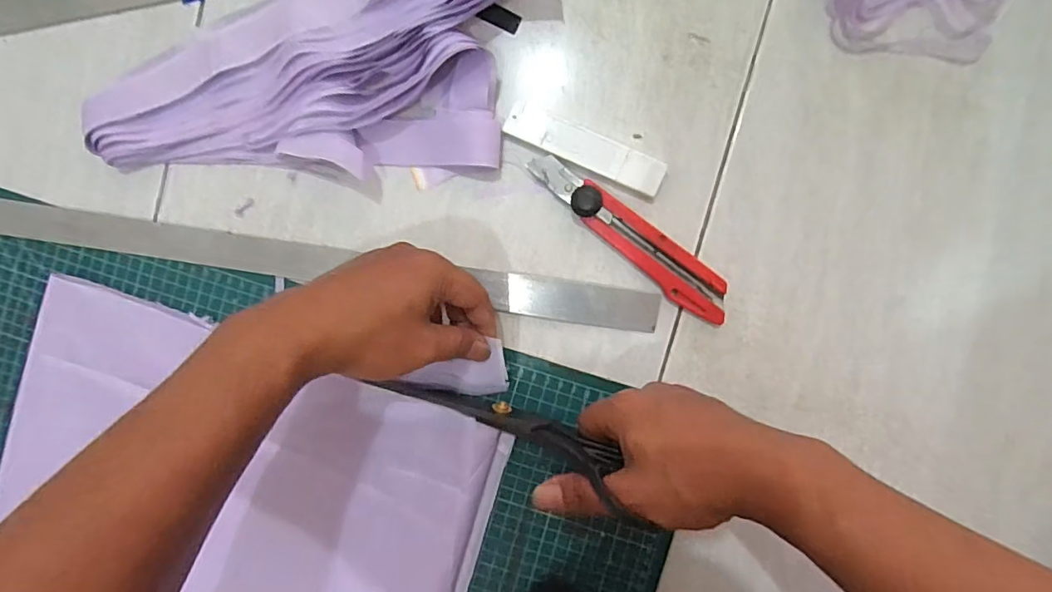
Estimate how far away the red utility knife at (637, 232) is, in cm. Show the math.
Edges: (527, 165), (725, 314)
Real span parallel to the image plane ≈ 17.4 cm
Span in the image = √((725 − 527)² + (314 − 165)²) = 248 px
Focal length ≈ 530 px
Distance from the camera = focal length × real span ÷ span in the image = 530 × 17.4 ÷ 248 = 37.2 cm
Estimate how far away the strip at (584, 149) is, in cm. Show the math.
Edges: (509, 114), (662, 182)
Real span parallel to the image plane ≈ 11.7 cm
Span in the image = √((662 − 509)² + (182 − 114)²) = 167 px
Distance from the camera = focal length × real span ÷ span in the image = 530 × 11.7 ÷ 167 = 37.1 cm
